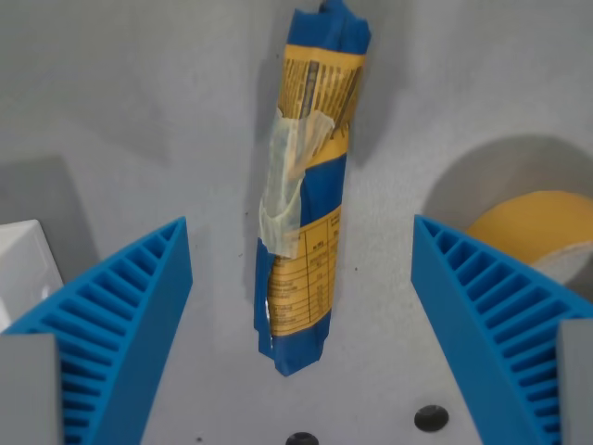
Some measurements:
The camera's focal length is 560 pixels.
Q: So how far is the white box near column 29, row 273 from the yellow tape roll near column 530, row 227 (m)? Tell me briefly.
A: Estimated: 0.208 meters.
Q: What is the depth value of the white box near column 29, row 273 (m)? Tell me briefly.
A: Estimated at 0.239 meters.
